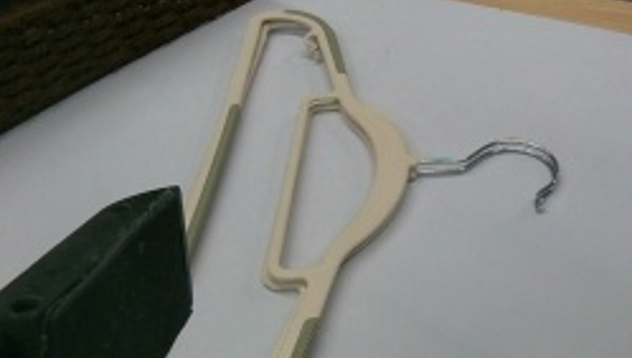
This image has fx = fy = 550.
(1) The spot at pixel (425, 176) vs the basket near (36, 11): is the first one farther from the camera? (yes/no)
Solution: no
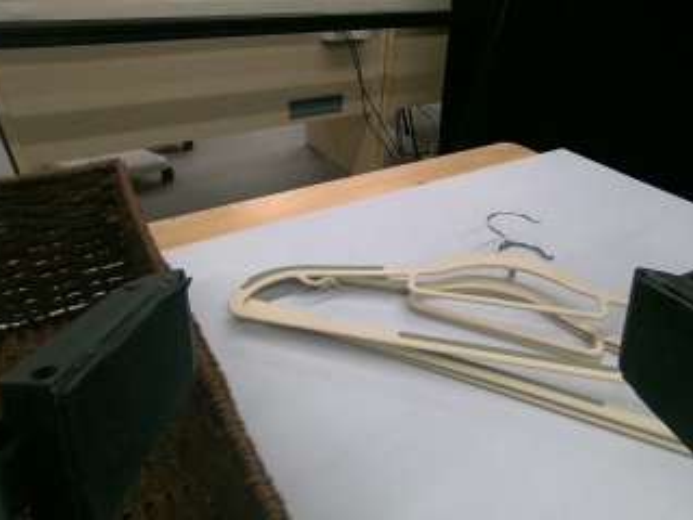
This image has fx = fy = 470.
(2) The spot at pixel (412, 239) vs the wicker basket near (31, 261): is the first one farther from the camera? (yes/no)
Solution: yes
